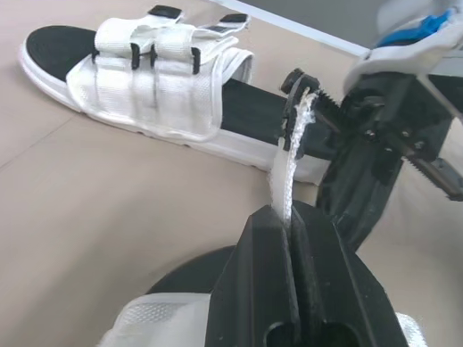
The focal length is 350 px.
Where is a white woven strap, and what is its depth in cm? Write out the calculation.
Pixel: (165, 94)
Opposite edges: (158, 27), (161, 137)
Apparent size = sqrt((161 - 158)^2 + (137 - 27)^2) = 110 px
Physical size: about 6.9 cm
Depth = focal length * physical size / apparent size = 350 * 6.9 / 110 = 22.0 cm
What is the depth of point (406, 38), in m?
0.192
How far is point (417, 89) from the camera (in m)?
0.167
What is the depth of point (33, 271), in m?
0.150
